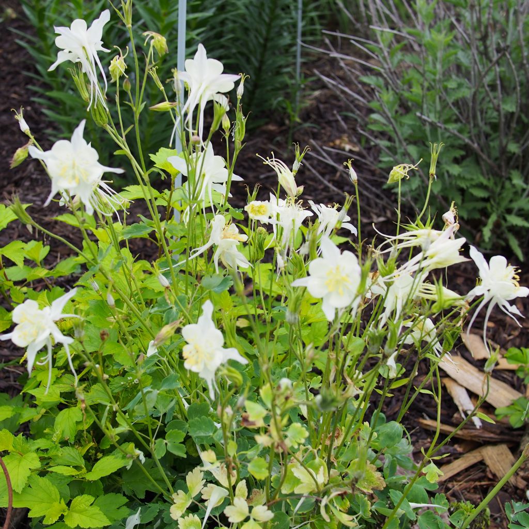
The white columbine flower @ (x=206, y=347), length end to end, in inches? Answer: approx. 2.7 inches
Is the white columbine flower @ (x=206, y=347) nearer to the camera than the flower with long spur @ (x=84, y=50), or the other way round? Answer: the white columbine flower
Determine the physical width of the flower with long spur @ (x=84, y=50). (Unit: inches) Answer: approx. 2.1 inches
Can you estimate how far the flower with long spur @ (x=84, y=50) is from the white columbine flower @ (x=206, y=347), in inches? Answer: approx. 11.3 inches
